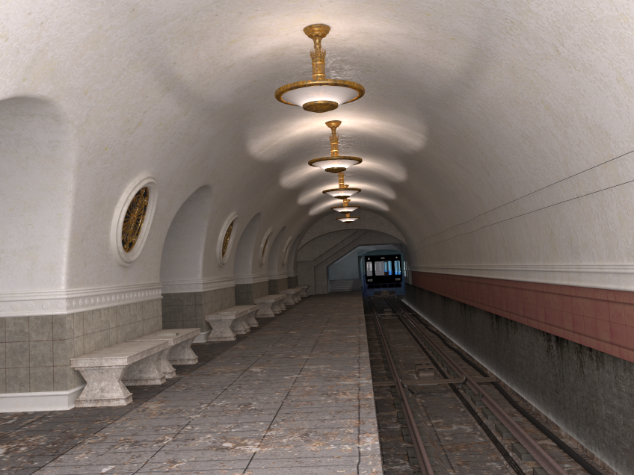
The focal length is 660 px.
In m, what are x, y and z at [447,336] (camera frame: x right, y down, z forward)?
(4.05, 3.07, 20.57)

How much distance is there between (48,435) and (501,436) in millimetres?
5701

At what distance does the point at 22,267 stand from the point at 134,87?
87.3 inches

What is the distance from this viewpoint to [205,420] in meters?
6.04

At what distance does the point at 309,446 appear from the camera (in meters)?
4.98

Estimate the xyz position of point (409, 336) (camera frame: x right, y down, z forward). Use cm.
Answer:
(314, 336, 2254)

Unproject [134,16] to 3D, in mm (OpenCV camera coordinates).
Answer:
(-1555, -1895, 5651)

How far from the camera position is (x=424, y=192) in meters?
16.9

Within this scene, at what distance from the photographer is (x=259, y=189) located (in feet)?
50.5

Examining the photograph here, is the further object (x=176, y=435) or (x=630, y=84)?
(x=176, y=435)

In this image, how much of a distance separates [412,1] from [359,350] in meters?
5.77

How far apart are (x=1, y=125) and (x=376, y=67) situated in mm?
4678

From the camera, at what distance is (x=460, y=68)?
756 centimetres

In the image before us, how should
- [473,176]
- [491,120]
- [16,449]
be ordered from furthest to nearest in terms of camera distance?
[473,176]
[491,120]
[16,449]

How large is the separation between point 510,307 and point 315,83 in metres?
6.16

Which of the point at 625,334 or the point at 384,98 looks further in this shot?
the point at 384,98

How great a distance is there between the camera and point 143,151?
8039 mm

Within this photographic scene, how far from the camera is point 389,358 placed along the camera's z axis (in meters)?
15.1

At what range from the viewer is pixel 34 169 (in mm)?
6630

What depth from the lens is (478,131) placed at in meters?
9.21

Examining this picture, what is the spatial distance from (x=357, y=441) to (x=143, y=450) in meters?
1.63

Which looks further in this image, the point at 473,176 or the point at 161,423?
the point at 473,176

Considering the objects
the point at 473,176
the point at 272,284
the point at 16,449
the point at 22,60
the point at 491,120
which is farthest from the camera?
the point at 272,284
